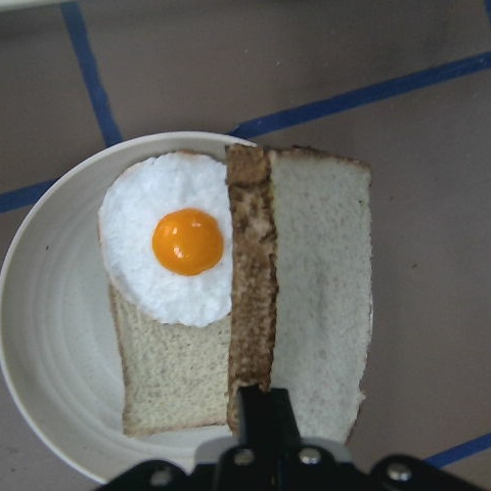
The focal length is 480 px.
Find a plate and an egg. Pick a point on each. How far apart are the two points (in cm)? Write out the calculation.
Plate: at (31, 339), depth ≈ 25.2 cm
Egg: at (188, 241), depth ≈ 24.2 cm
Gap in the image plane ≈ 9.9 cm
Depth gap = 25.2 - 24.2 = 1.0 cm
Total distance = √(gap in the image plane² + depth gap²) = √(9.9² + 1.0²) = 10.0 cm
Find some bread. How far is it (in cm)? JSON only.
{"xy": [320, 297], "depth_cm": 16.2}
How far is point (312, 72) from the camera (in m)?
0.277
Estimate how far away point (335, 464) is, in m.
0.110
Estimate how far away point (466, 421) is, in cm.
30.8
